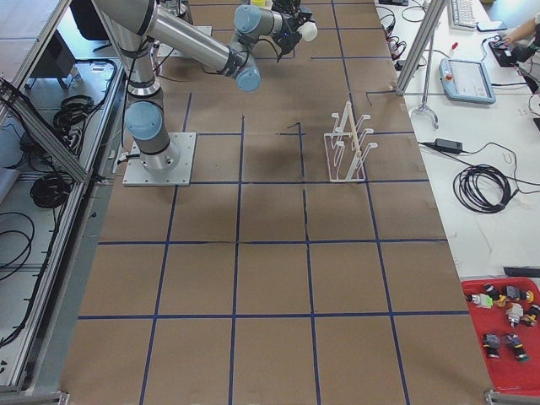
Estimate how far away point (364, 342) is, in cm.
90.5
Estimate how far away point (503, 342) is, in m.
0.95
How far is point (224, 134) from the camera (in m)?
1.30
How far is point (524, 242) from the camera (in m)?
1.13
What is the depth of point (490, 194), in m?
1.23
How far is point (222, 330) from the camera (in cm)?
92.4
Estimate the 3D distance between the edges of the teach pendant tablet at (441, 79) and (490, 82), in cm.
22.6
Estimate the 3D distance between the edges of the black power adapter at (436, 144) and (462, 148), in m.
0.11
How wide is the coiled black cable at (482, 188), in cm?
20.9
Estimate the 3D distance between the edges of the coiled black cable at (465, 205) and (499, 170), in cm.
22.6
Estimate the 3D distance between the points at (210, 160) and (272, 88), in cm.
48.2
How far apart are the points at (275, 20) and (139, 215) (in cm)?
80.0
